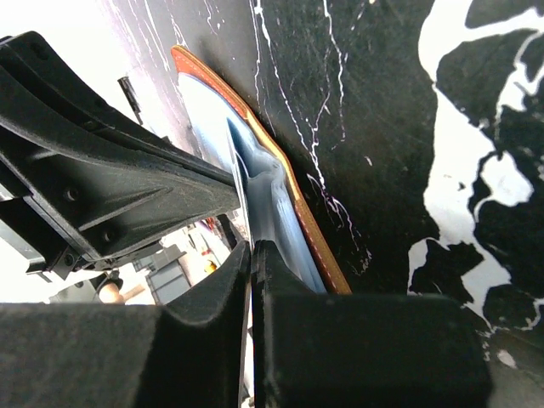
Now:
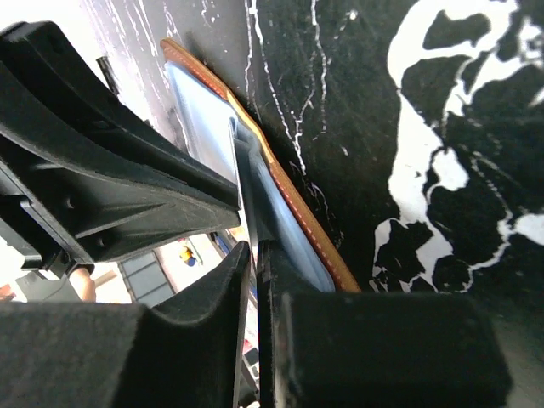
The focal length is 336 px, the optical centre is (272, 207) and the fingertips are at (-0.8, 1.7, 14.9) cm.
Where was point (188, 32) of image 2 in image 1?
[197, 42]
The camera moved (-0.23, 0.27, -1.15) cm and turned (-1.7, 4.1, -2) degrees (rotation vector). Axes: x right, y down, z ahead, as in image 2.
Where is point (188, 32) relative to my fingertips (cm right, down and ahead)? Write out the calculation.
Same point in image 1: (197, 42)
Lens distortion: small
Corrected for the turn = (197, 42) rotated by (1.7, -4.1, 2) degrees = (176, 23)
Parallax in x = 176 − 188 = -12 px
Pixels from centre = 176 − 272 = -96 px
Depth = (focal length × move right − pixels from centre × move ahead) ÷ parallax = (336 × (-0.23) − (-96) × (-1.15)) ÷ (-12) = (-77.28 − 110.4) ÷ (-12) = -187.68 ÷ (-12) = 15.6 cm
Right of the camera = (x − centre x) × depth ÷ focal length = (188 − 272) × 15.6 ÷ 336 = -3.9 cm
Down from the camera = (y − centre y) × depth ÷ focal length = (32 − 207) × 15.6 ÷ 336 = -8.1 cm
Offset = (right, down, depth) − fingertips = (-3.9, -8.1, 15.6) − (-0.8, 1.7, 14.9) = (-3.1, -9.8, 0.7) cm
Between the fingers? no
